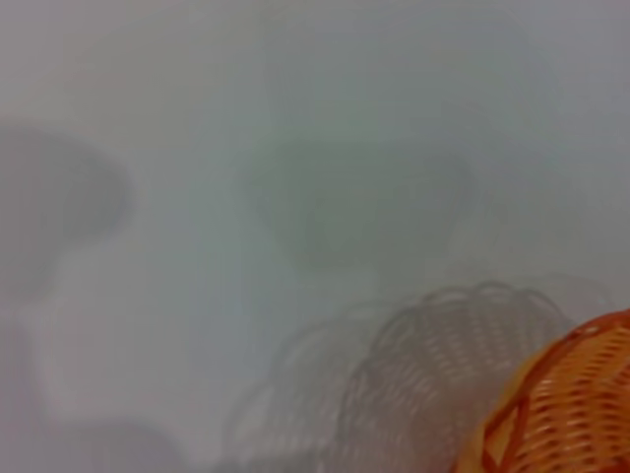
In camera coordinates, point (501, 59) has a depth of 328 mm.
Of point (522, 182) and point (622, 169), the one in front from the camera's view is point (522, 182).
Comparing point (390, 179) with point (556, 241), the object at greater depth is point (556, 241).
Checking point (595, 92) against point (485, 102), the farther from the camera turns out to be point (595, 92).
